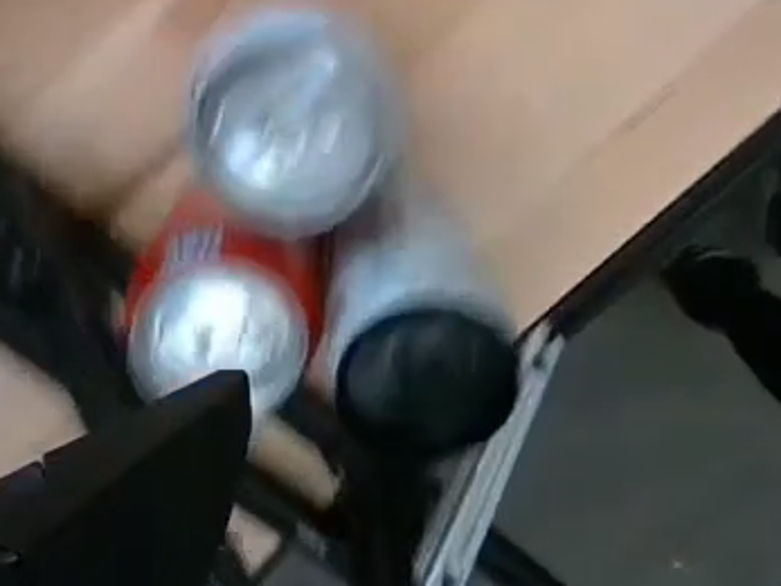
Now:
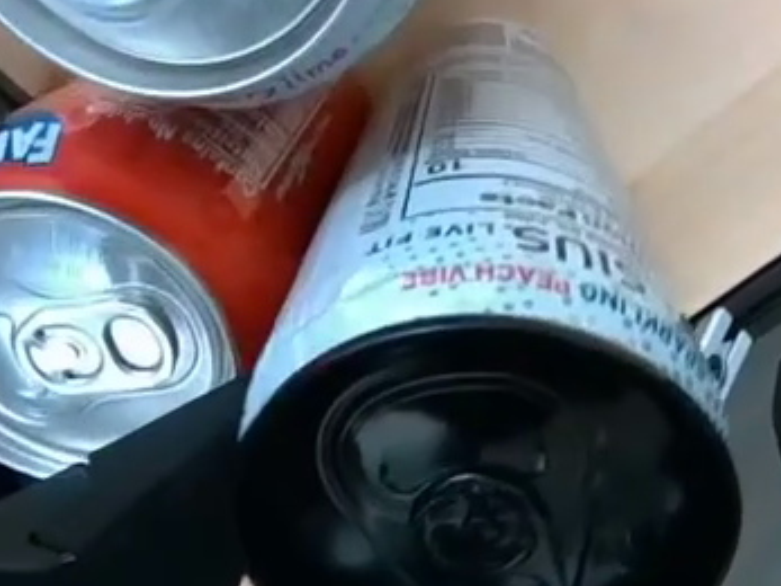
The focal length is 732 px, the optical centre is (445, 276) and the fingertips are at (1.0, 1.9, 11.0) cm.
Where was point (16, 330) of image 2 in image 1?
[194, 331]
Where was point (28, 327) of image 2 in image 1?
[198, 331]
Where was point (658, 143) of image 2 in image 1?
[499, 218]
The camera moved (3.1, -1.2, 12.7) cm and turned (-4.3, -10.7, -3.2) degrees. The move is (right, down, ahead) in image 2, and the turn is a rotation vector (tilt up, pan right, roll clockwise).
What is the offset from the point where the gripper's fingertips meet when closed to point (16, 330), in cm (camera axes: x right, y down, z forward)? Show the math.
Same point in image 1: (194, 331)
Lens distortion: small
With the camera's turn undone = (194, 331) rotated by (4.3, 10.7, 3.2) degrees = (339, 265)
Parallax in x = 339 - 16 = 323 px
Pixels from centre = 339 - 445 = -106 px
Depth = (focal length · move right - pixels from centre · move ahead) / parallax = (732 · 3.1 - (-106) · 12.7) / 323 = (2269.2 - (-1346.2)) / 323 = 3615.4 / 323 = 11.2 cm
Right of the camera = (x - centre x) · depth / focal length = (16 - 445) · 11.2 / 732 = -6.6 cm
Down from the camera = (y - centre y) · depth / focal length = (330 - 276) · 11.2 / 732 = 0.8 cm
Offset = (right, down, depth) - fingertips = (-6.6, 0.8, 11.2) - (1.0, 1.9, 11.0) = (-7.6, -1.1, 0.2) cm
Between the fingers? no
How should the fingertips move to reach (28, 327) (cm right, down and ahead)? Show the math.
Same point in image 1: (198, 331)
Lens distortion: small
With the camera's turn undone = (198, 331) rotated by (4.3, 10.7, 3.2) degrees = (342, 265)
Parallax in x = 342 - 28 = 314 px
Pixels from centre = 342 - 445 = -103 px
Depth = (focal length · move right - pixels from centre · move ahead) / parallax = (732 · 3.1 - (-103) · 12.7) / 314 = (2269.2 - (-1308.1)) / 314 = 3577.3 / 314 = 11.4 cm
Right of the camera = (x - centre x) · depth / focal length = (28 - 445) · 11.4 / 732 = -6.5 cm
Down from the camera = (y - centre y) · depth / focal length = (327 - 276) · 11.4 / 732 = 0.8 cm
Offset = (right, down, depth) - fingertips = (-6.5, 0.8, 11.4) - (1.0, 1.9, 11.0) = (-7.5, -1.1, 0.4) cm
Between the fingers? no
